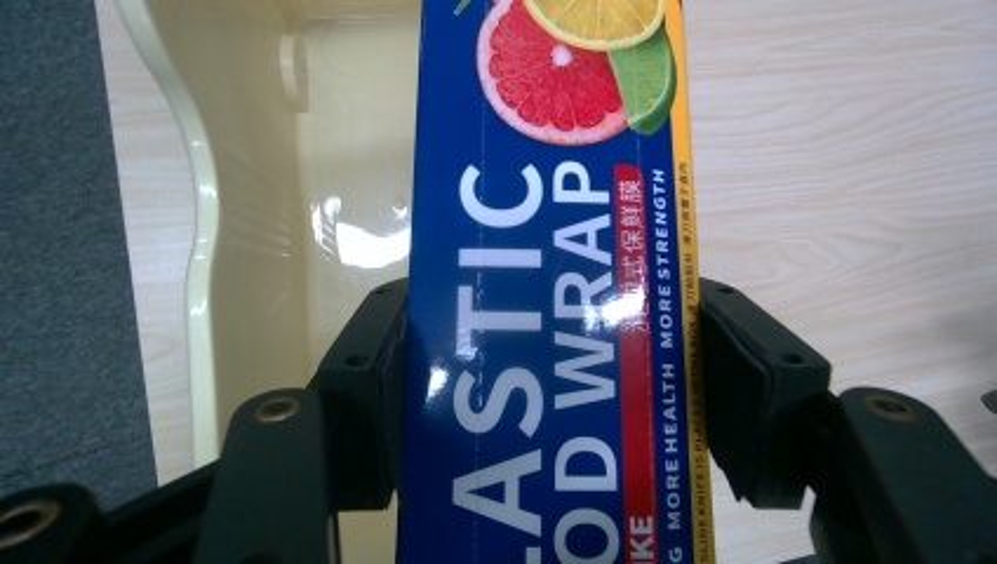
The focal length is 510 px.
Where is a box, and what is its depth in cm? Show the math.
Position in the image: (556, 468)
Edge pixels: (410, 282), (697, 282)
Apparent size = 697 - 410 = 287 px
Real size ≈ 5.1 cm
Distance from the camera = focal length × real size / apparent size = 510 × 5.1 / 287 = 9.1 cm
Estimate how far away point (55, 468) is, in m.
0.938
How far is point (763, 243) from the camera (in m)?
0.424
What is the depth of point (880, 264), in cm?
44.2
